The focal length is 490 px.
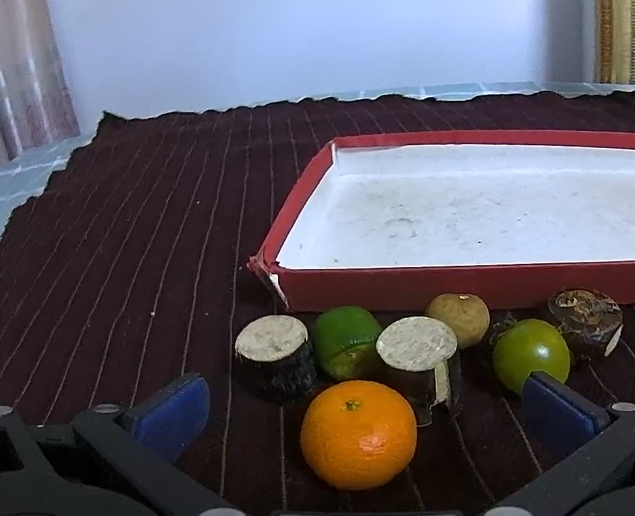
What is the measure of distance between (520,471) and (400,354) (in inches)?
2.64

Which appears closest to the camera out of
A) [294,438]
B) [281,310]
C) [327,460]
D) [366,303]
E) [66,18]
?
[327,460]

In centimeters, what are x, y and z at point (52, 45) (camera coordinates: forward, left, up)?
(103.8, 69.7, 54.1)

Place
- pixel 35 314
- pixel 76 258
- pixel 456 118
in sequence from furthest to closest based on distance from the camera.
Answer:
1. pixel 456 118
2. pixel 76 258
3. pixel 35 314

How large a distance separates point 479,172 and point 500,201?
0.174 ft

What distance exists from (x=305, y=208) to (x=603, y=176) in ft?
0.815

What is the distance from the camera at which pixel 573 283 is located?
0.220 meters

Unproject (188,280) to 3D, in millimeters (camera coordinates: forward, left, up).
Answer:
(316, 86, -15)

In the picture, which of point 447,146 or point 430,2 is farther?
point 430,2

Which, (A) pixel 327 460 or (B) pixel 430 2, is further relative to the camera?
(B) pixel 430 2

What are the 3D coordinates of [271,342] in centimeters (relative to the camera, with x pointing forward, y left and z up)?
(21.0, 2.0, -3.7)

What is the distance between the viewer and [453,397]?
189 mm

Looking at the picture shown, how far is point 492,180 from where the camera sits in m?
0.371

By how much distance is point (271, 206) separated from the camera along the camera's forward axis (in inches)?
15.50

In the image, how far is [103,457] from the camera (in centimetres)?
7.7

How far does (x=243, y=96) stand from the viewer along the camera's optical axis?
1.026 meters

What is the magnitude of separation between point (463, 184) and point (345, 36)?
0.664m

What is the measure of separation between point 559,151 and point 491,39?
0.596 metres

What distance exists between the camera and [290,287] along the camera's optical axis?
251mm

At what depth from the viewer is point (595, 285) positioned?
219mm

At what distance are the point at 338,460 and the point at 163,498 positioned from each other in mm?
104

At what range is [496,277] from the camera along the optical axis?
22.6 centimetres

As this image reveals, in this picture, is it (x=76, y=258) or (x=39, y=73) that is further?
(x=39, y=73)
